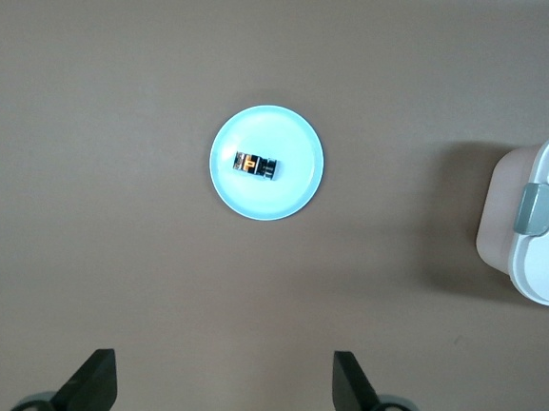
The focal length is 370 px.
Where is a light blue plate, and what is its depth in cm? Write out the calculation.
Location: (268, 132)
Edge pixels: (209, 163), (323, 163)
Size in the image = 323 − 209 = 114 px
Physical size ≈ 18.5 cm
Distance = focal length × physical size / size in the image = 370 × 18.5 / 114 = 60.0 cm
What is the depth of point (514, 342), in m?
0.64
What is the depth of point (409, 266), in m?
0.63
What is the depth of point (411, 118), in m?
0.60
